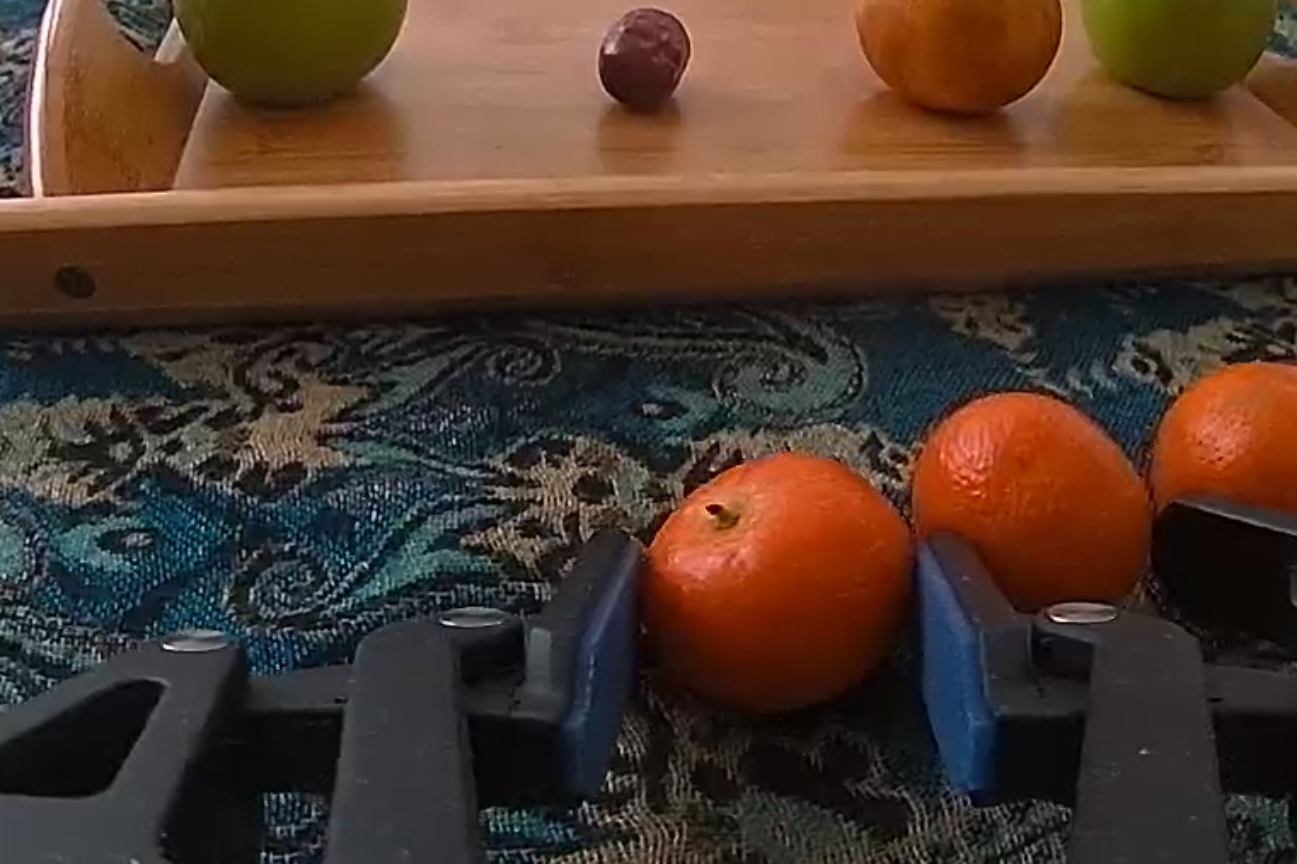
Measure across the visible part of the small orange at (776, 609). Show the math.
Physical size ≈ 3.1 cm
Edges: (776, 455), (776, 711)
Size in pixels = 711 - 455 = 256 px
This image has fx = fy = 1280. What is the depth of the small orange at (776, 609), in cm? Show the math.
Distance = focal length · physical size / size in pixels = 1280 · 3.1 / 256 = 15.5 cm
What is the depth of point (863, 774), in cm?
15.3
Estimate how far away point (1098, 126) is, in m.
0.33
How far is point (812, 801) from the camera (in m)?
0.15
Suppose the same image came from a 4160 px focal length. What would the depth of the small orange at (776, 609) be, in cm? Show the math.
Distance = focal length · physical size / size in pixels = 4160 · 3.1 / 256 = 50.4 cm
